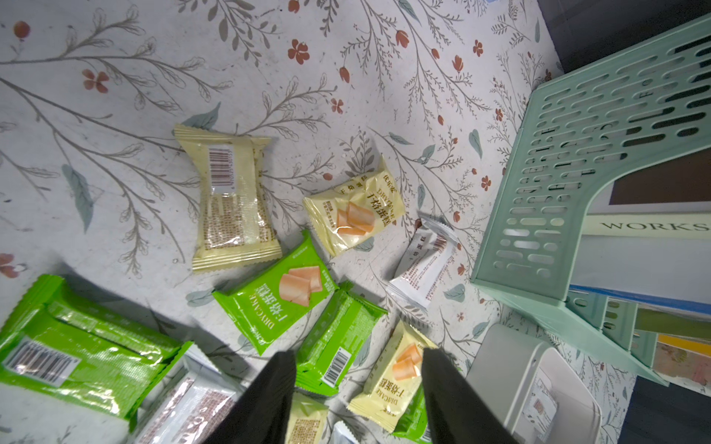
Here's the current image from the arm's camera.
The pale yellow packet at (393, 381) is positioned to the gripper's right.
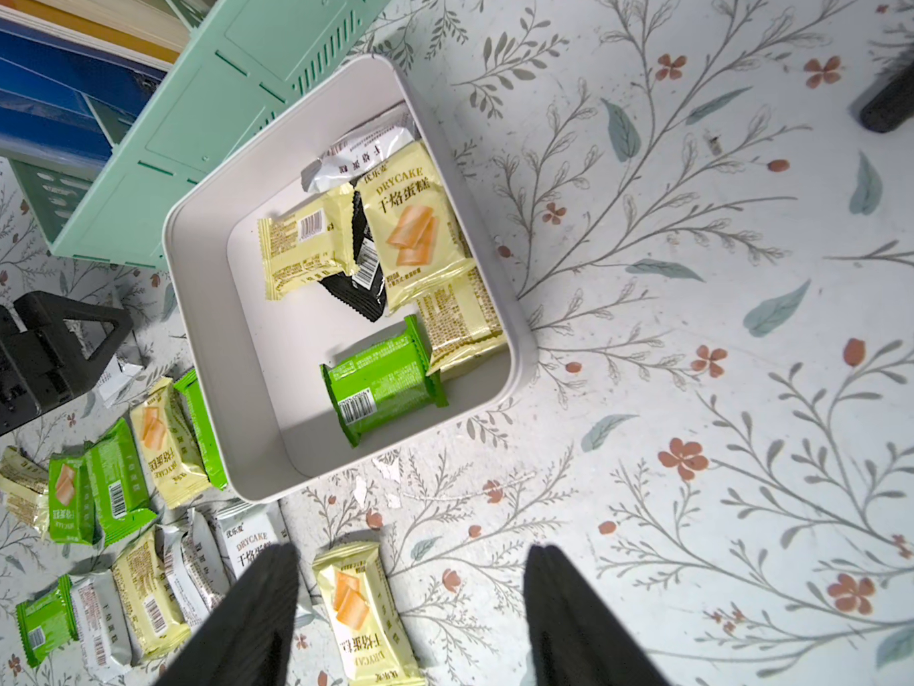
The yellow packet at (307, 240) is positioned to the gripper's left.
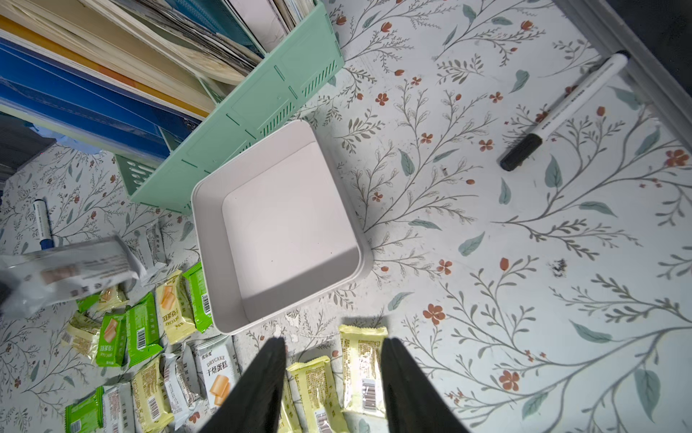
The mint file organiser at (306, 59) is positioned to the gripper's left.
